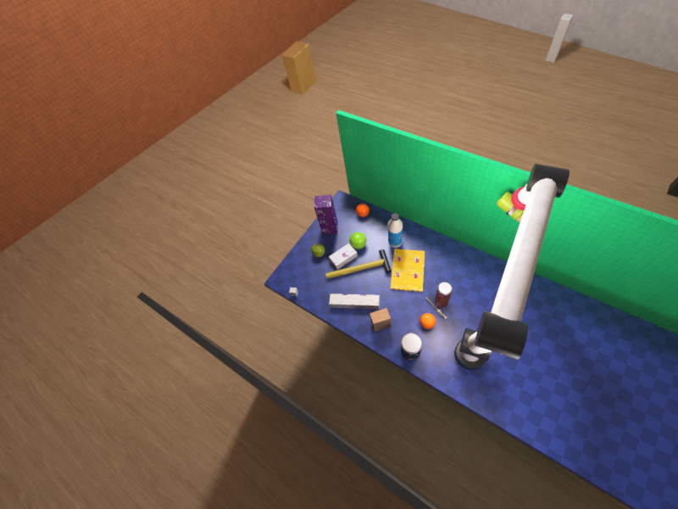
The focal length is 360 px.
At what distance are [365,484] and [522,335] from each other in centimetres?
139.3

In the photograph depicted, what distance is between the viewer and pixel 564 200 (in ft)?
4.025

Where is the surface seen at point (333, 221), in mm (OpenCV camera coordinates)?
(-25, -146, 1620)

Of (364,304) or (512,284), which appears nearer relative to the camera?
(512,284)

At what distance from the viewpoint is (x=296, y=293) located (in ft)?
5.067

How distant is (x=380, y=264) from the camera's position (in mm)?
1567

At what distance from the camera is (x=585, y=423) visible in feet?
3.881

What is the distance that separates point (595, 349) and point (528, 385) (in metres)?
0.284

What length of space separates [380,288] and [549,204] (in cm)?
72.7

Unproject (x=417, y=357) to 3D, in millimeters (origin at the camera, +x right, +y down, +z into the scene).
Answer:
(291, 382, 1339)

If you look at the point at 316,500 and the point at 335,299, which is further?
the point at 316,500

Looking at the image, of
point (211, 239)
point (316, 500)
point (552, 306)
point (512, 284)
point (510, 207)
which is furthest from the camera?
point (211, 239)

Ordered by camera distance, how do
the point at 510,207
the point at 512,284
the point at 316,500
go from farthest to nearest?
1. the point at 316,500
2. the point at 510,207
3. the point at 512,284

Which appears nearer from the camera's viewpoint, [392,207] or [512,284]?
[512,284]

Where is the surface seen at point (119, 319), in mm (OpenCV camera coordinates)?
(-1474, 436, 2429)

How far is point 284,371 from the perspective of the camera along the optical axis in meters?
2.098

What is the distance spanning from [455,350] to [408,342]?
0.614 feet

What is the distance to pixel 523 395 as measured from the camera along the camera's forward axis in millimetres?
1249

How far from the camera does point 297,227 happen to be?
8.583 feet

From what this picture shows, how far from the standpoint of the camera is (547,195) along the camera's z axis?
1.005 meters

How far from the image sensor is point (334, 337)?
7.095 feet

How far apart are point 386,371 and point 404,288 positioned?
0.729 meters

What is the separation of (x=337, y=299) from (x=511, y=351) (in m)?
0.799
